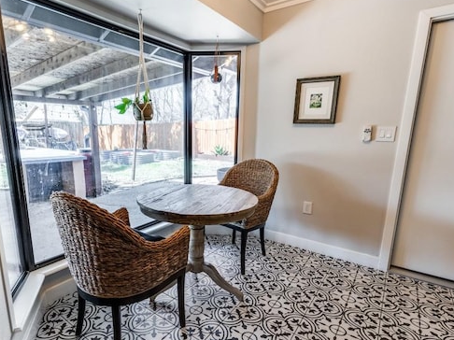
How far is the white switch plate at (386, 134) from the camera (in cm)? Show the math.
Opposite edges: (374, 133), (396, 133)
Physical size ≈ 16.7 cm
Size in pixels = 396 − 374 = 22 px
Focal length ≈ 270 px
Distance = focal length × physical size ÷ size in pixels = 270 × 16.7 ÷ 22 = 205.0 cm
